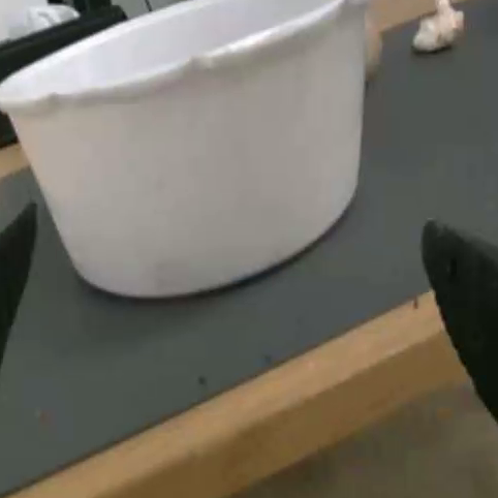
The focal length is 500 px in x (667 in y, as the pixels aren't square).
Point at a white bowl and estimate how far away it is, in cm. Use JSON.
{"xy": [190, 137], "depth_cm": 21.8}
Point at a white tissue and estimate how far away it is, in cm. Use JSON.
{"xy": [438, 31], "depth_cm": 46.8}
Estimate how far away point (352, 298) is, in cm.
23.0
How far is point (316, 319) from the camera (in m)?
0.225
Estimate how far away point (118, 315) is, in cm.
26.8
